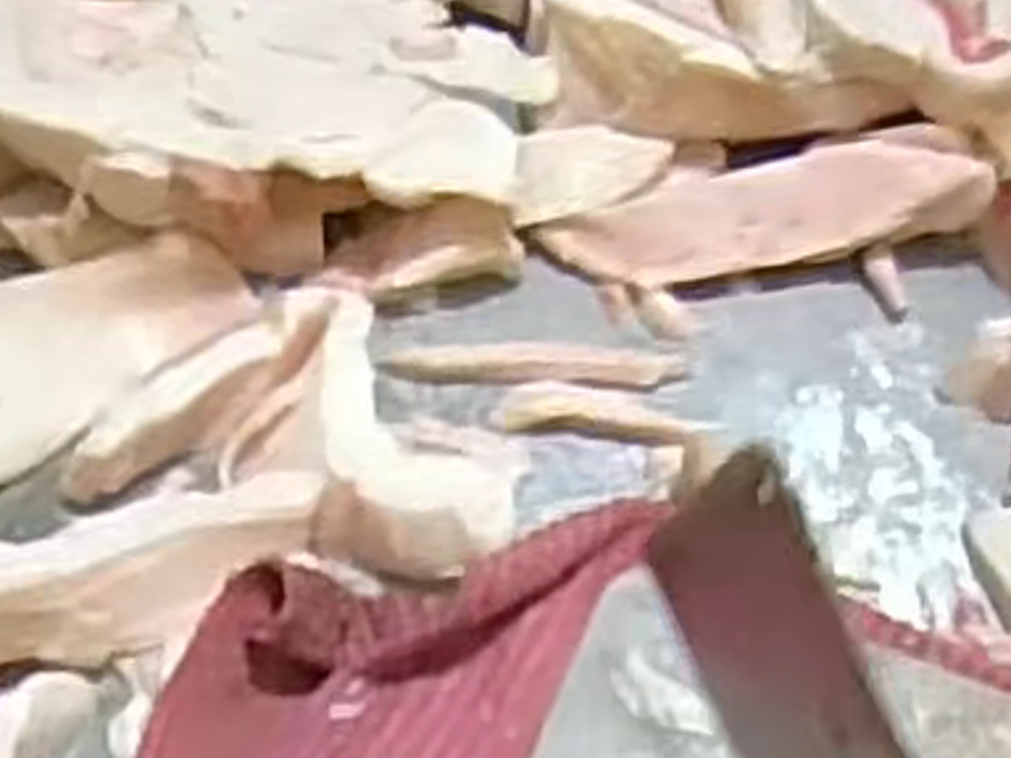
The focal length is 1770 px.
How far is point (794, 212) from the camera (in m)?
0.68
